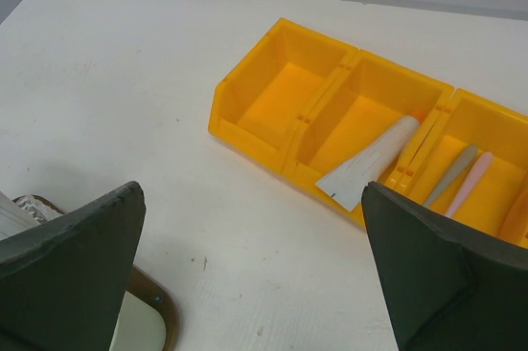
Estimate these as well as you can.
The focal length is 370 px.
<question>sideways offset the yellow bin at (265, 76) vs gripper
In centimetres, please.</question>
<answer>1.3 centimetres to the right</answer>
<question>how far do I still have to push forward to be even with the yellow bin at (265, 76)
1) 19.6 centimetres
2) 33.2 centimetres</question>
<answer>2)</answer>
